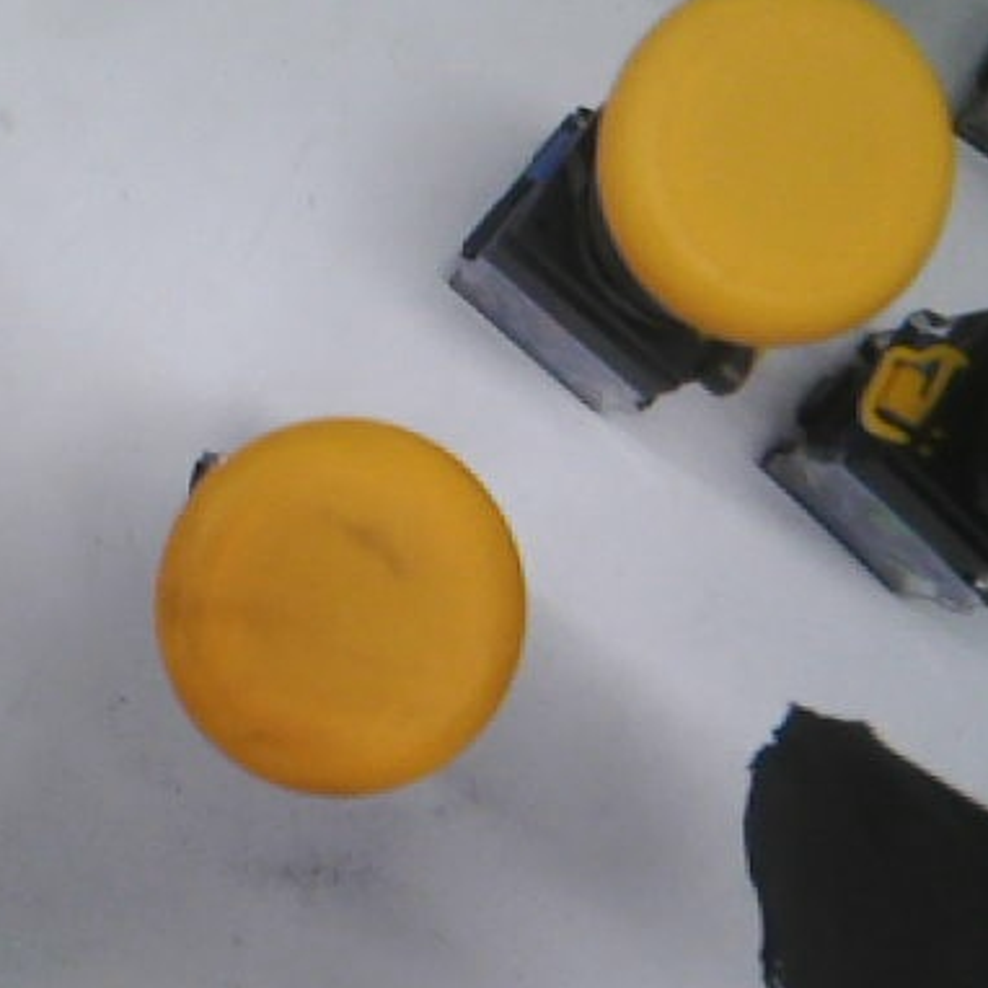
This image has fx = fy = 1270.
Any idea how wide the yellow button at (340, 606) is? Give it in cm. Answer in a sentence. Edge to edge, the yellow button at (340, 606) spans 3.8 cm.
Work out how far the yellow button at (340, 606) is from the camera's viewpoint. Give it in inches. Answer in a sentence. The yellow button at (340, 606) sits 5.1 in from the camera.
